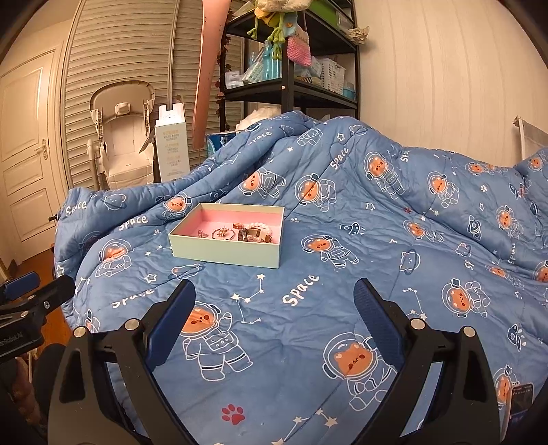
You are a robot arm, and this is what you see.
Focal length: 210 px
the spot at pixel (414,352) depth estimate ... 4.9 cm.
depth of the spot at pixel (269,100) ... 110.8 cm.
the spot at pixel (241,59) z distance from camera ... 161.8 cm.
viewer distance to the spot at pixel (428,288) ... 27.2 cm.
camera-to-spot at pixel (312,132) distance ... 51.9 cm.
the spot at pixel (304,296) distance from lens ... 28.6 cm.
